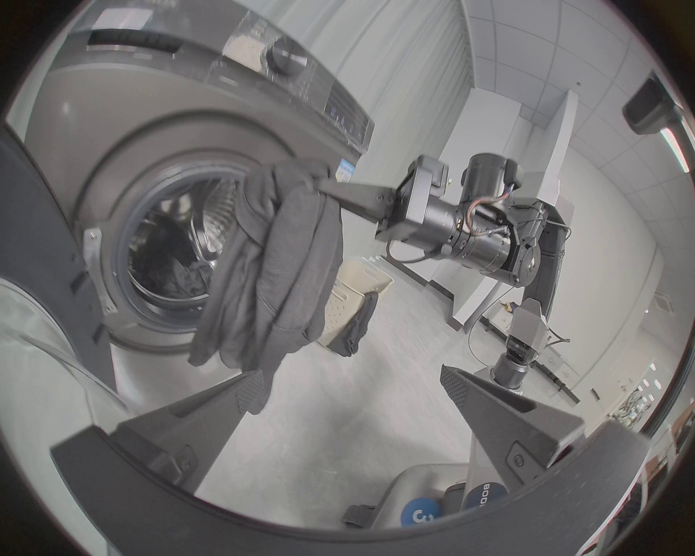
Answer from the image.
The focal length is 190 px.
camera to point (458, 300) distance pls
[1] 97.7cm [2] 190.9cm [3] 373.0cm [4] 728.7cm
2
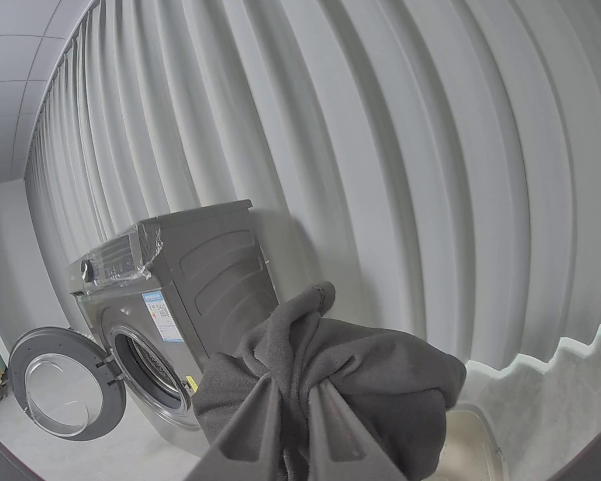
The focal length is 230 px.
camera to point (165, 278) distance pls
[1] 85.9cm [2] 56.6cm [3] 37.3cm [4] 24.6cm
3
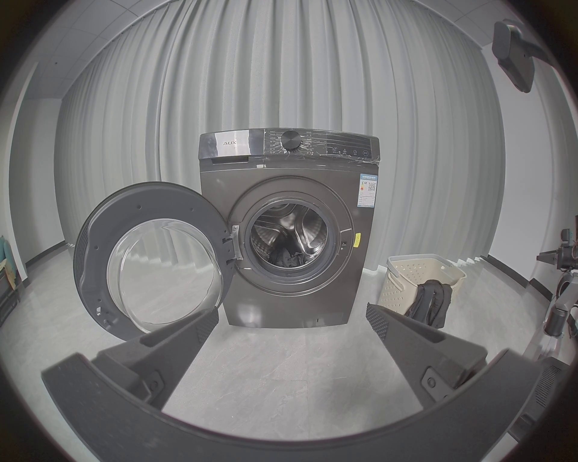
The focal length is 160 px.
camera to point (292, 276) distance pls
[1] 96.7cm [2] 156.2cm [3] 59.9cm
3
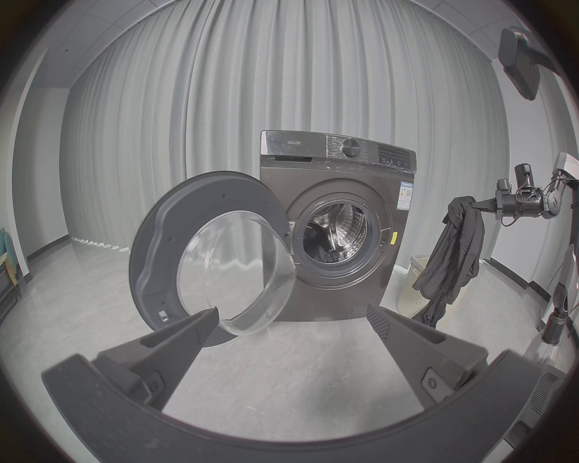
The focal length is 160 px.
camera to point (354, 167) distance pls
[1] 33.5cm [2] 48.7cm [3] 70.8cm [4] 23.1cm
2
